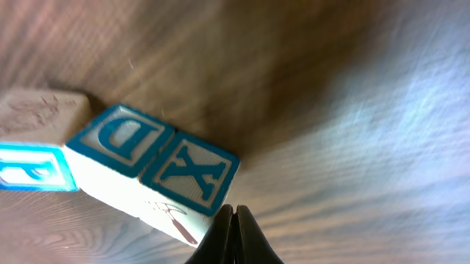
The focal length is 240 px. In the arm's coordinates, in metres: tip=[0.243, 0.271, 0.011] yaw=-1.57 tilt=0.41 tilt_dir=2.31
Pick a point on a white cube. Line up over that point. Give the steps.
White cube: at (45, 114)
Where the gripper would land: (246, 180)
Error right in the picture ≈ -0.081 m
Error up in the picture ≈ 0.031 m
Picture right, in the arm's axes = (cos(yaw), sin(yaw)) = (cos(-1.57), sin(-1.57)) = (0.001, -1.000)
Picture up, in the arm's axes = (-sin(yaw), cos(yaw)) = (1.000, 0.001)
Move = error right * picture right + error up * picture up = -0.081 * (0.001, -1.000) + 0.031 * (1.000, 0.001) = (0.031, 0.081) m
Goal = tip + move = (0.243, 0.271) + (0.031, 0.081) = (0.274, 0.352) m
Length of the move = sqrt(0.031^2 + 0.081^2) = 0.087 m
Lined up already (within 0.02 m)? 0.087 >= 0.02, so no
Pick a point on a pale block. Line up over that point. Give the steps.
Pale block: at (188, 176)
Where the gripper would land: (246, 180)
Error right in the picture ≈ -0.017 m
Error up in the picture ≈ 0.018 m
Picture right, in the arm's axes = (cos(yaw), sin(yaw)) = (cos(-1.57), sin(-1.57)) = (0.001, -1.000)
Picture up, in the arm's axes = (-sin(yaw), cos(yaw)) = (1.000, 0.001)
Move = error right * picture right + error up * picture up = -0.017 * (0.001, -1.000) + 0.018 * (1.000, 0.001) = (0.018, 0.017) m
Goal = tip + move = (0.243, 0.271) + (0.018, 0.017) = (0.261, 0.288) m
Length of the move = sqrt(0.018^2 + 0.017^2) = 0.025 m
Lined up already (within 0.02 m)? 0.025 >= 0.02, so no
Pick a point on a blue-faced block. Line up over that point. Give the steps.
Blue-faced block: at (34, 171)
Where the gripper would land: (246, 180)
Error right in the picture ≈ -0.078 m
Error up in the picture ≈ 0.015 m
Picture right, in the arm's axes = (cos(yaw), sin(yaw)) = (cos(-1.57), sin(-1.57)) = (0.001, -1.000)
Picture up, in the arm's axes = (-sin(yaw), cos(yaw)) = (1.000, 0.001)
Move = error right * picture right + error up * picture up = -0.078 * (0.001, -1.000) + 0.015 * (1.000, 0.001) = (0.015, 0.078) m
Goal = tip + move = (0.243, 0.271) + (0.015, 0.078) = (0.258, 0.349) m
Length of the move = sqrt(0.015^2 + 0.078^2) = 0.079 m
Lined up already (within 0.02 m)? 0.079 >= 0.02, so no
